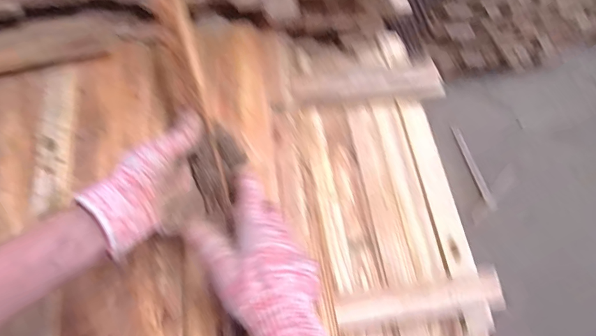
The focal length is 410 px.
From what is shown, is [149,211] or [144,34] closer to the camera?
[149,211]

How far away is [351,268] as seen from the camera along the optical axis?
21.68 inches

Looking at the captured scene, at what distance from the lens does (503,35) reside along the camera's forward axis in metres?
2.133

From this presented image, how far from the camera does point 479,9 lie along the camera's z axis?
6.414ft

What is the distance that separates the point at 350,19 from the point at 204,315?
475 millimetres

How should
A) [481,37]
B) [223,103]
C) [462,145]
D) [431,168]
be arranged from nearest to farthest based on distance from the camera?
[223,103] → [431,168] → [481,37] → [462,145]

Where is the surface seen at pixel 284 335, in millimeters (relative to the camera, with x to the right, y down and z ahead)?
(-10, 124, 307)

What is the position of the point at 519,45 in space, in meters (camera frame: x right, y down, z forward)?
(1.189, -0.657, 2.225)

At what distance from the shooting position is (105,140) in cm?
53.0

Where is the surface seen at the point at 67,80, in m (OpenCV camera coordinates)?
(-0.311, -0.117, 0.558)

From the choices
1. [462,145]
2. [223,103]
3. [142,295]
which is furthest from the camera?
[462,145]

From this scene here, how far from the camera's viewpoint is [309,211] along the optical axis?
0.506m

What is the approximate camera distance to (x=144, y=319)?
1.439 ft

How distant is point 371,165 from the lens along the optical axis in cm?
63.4

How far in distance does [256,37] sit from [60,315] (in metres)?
0.426

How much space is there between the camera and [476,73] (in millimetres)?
2354

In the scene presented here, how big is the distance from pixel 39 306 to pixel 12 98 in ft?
0.897

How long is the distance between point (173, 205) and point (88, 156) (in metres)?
0.200

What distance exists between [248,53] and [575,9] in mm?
2261

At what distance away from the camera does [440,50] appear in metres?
2.144

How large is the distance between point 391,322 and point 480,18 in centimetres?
191.0

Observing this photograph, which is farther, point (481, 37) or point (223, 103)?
point (481, 37)

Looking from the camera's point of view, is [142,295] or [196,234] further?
[142,295]
